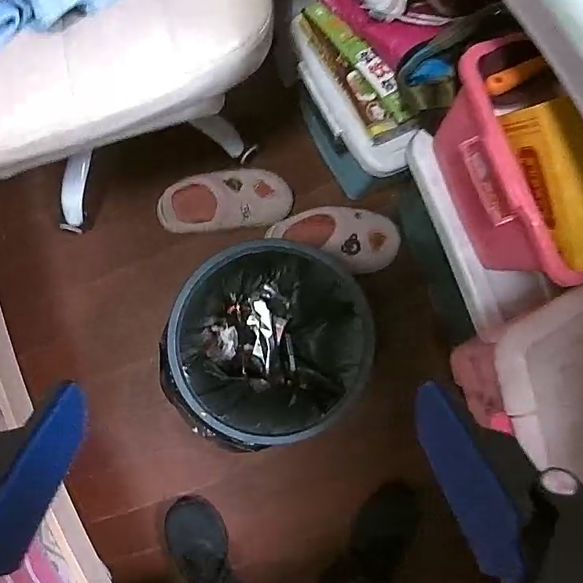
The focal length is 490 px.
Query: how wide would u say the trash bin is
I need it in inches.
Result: 10.5 inches
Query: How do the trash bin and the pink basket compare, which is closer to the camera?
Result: The pink basket
